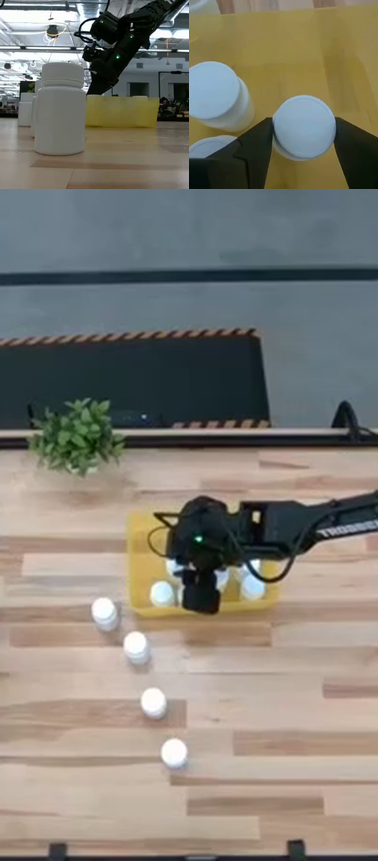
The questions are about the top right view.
How far is it from the fingertips to the pill bottle located at (304, 126), in mm? Tell me briefly. My estimate: 12 mm.
